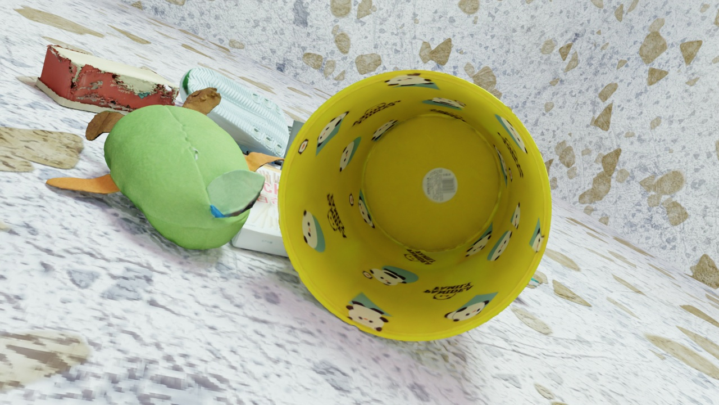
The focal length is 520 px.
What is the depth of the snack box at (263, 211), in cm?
57.2
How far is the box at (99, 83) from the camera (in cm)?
73.1
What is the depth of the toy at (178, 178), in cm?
50.6
